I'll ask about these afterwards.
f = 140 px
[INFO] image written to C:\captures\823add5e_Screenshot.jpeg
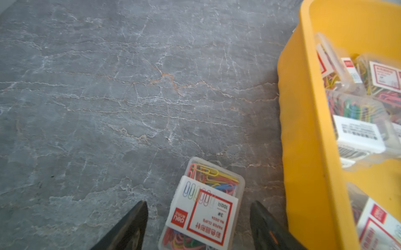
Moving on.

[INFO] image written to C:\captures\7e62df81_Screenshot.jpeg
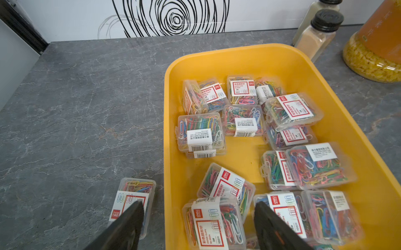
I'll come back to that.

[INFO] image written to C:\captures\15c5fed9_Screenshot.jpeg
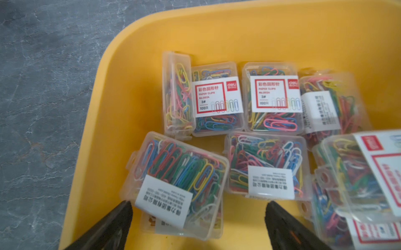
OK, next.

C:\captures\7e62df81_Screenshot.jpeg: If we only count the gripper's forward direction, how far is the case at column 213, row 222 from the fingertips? 36 millimetres
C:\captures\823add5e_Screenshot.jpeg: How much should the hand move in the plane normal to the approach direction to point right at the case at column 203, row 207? Right 3 millimetres / down 15 millimetres
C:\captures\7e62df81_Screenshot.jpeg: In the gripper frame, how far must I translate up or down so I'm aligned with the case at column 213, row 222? Down 80 millimetres
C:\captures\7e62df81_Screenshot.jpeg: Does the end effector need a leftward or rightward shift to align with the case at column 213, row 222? Right
